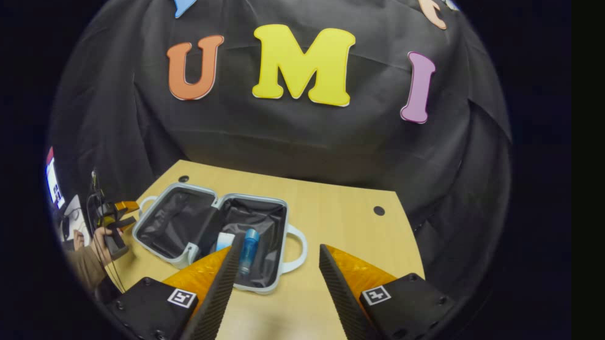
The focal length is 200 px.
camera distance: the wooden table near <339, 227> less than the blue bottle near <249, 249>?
no
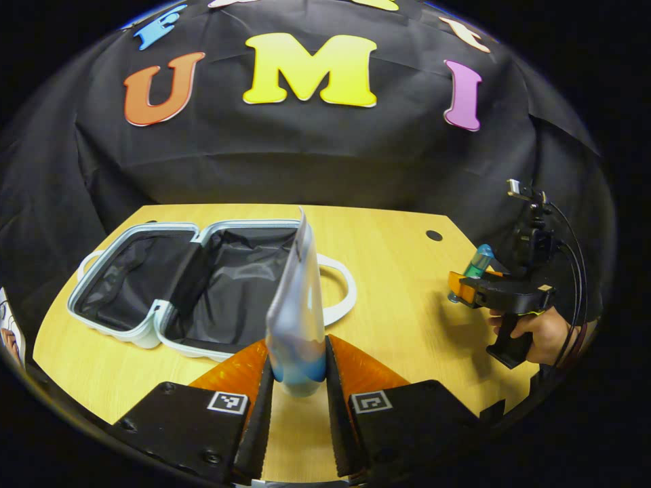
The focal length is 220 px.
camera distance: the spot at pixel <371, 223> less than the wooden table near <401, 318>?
no
